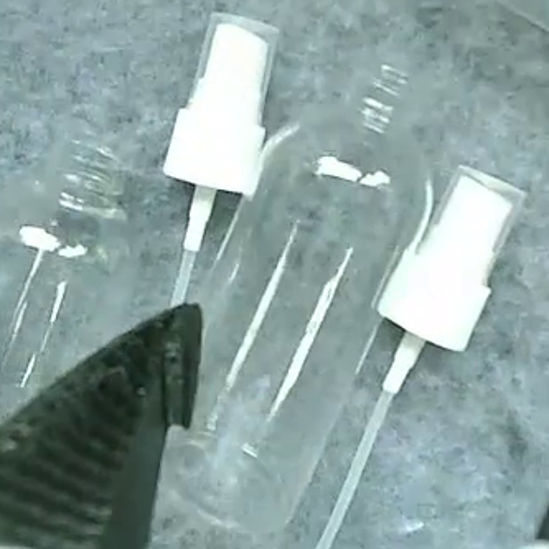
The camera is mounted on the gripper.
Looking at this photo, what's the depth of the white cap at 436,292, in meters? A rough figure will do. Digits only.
0.17
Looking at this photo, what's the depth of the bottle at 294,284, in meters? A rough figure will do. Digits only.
0.19
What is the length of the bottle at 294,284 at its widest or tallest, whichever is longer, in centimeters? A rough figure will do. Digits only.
13
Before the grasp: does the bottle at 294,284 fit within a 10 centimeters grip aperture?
yes
